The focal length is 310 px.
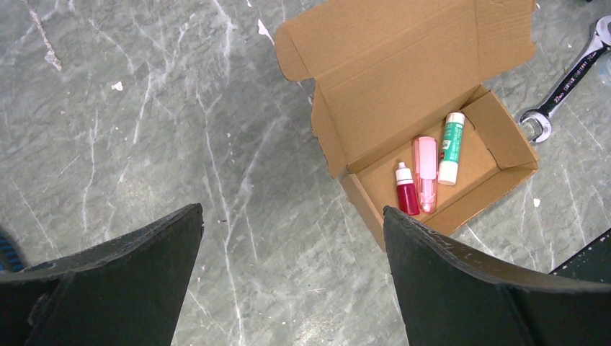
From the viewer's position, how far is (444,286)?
0.277ft

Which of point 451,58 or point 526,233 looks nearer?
point 451,58

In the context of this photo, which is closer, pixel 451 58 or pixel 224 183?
pixel 451 58

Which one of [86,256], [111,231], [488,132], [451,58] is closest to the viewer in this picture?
[86,256]

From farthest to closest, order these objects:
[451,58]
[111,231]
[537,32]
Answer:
[537,32]
[111,231]
[451,58]

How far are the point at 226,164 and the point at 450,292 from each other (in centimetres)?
29.3

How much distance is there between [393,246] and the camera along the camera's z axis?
0.431 ft

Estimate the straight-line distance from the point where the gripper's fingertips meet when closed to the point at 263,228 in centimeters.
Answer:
19.4

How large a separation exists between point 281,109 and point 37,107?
26.6 cm

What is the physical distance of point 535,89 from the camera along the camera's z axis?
390 millimetres

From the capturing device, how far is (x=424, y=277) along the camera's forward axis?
98mm

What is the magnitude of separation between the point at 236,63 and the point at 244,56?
13 mm

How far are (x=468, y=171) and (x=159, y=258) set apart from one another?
35.4 cm

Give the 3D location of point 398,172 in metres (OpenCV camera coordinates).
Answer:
(0.102, -0.003, 0.340)

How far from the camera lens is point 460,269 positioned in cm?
7.6

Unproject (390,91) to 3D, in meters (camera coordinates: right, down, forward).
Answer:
(0.079, -0.077, 0.288)

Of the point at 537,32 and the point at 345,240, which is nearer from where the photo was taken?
the point at 345,240

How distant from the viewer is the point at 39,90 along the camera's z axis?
0.338 metres

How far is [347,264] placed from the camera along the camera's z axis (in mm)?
336

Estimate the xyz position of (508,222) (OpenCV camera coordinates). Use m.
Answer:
(0.237, 0.055, 0.359)

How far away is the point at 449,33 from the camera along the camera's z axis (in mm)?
288

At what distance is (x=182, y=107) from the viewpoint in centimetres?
34.9

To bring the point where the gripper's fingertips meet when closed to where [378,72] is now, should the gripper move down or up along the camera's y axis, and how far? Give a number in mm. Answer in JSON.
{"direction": "up", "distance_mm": 109}

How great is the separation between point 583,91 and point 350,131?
33.9 centimetres

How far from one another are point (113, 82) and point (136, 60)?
35 mm

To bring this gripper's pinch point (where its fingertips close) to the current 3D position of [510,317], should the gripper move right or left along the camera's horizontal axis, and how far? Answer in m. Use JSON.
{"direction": "right", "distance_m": 0.045}

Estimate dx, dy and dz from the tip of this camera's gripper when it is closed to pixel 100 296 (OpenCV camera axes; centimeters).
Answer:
(-4.4, 1.2, -7.4)
